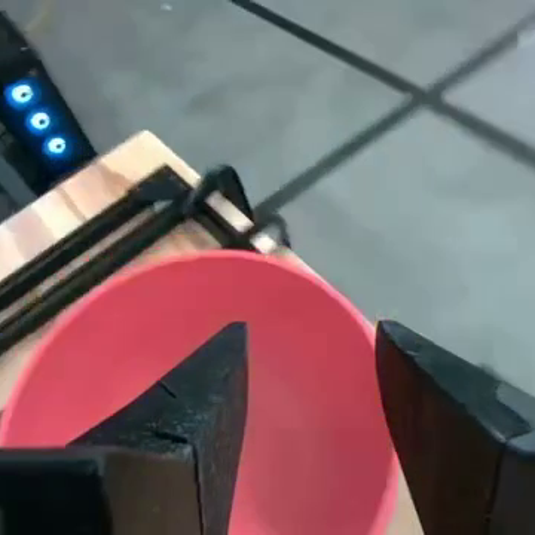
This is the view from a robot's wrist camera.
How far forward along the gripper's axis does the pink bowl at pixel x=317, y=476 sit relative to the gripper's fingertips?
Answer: 7.5 centimeters along the approach axis.
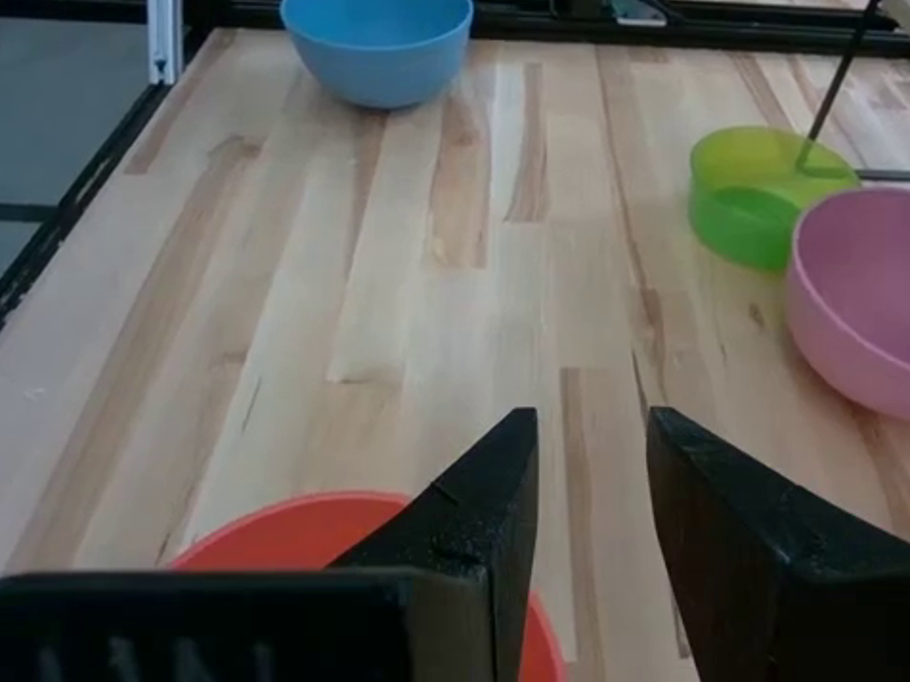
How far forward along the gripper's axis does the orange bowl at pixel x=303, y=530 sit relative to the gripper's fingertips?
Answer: 8.9 centimeters along the approach axis.
